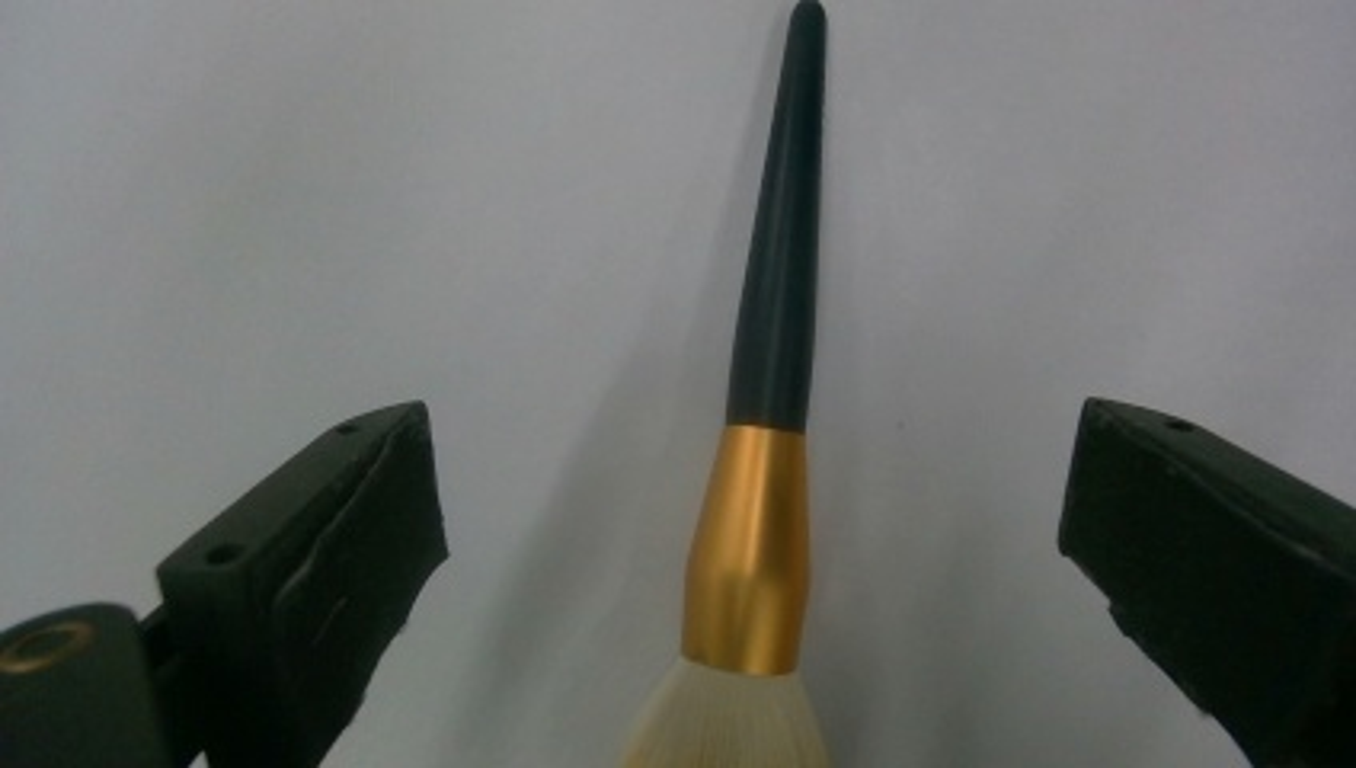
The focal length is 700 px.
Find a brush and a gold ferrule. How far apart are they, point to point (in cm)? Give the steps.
Brush: pixel (727, 718), depth ≈ 14.1 cm
Gold ferrule: pixel (746, 596), depth ≈ 12.8 cm
Difference in the image plane ≈ 2.9 cm
Depth difference = 14.1 - 12.8 = 1.3 cm
Straight-line distance = √(difference in the image plane² + depth difference²) = √(2.9² + 1.3²) = 3.2 cm
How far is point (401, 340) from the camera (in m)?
0.158
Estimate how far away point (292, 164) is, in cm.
16.1
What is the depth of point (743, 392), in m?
0.140
